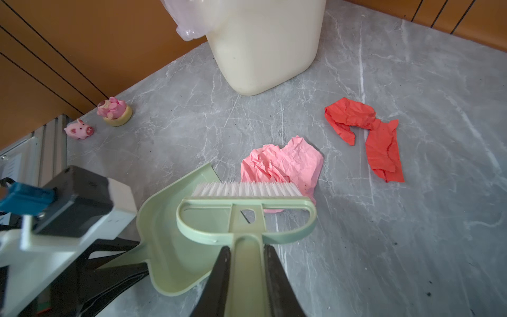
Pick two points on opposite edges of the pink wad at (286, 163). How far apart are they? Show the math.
Actual size ≈ 10.1 cm
Opposite edges: (250, 152), (319, 174)
Size in pixels = sqrt((319 - 250)^2 + (174 - 152)^2) = 72 px
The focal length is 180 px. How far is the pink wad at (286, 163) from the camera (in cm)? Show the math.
Distance from the camera = focal length * actual size / size in pixels = 180 * 10.1 / 72 = 25.2 cm
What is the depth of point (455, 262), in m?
0.17
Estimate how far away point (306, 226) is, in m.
0.10
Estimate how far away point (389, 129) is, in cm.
24.4
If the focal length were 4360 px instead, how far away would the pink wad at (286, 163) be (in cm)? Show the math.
Distance from the camera = focal length * actual size / size in pixels = 4360 * 10.1 / 72 = 611.6 cm
